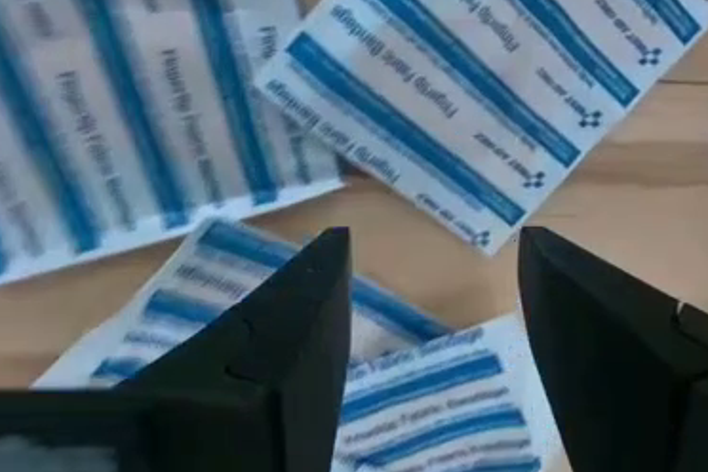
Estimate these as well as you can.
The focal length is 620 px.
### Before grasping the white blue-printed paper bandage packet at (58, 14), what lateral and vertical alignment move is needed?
0.060 m left / 0.044 m up

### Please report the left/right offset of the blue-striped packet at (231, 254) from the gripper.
0.040 m left

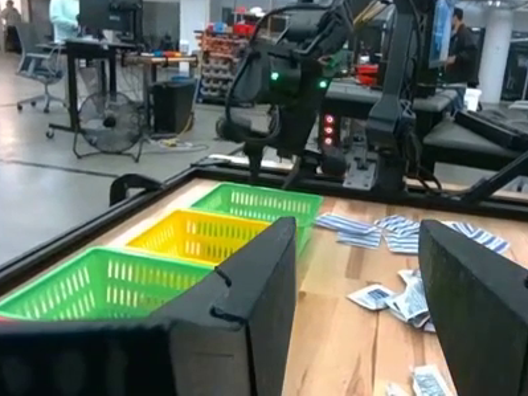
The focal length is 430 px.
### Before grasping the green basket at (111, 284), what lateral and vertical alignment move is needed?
0.203 m left / 0.185 m down

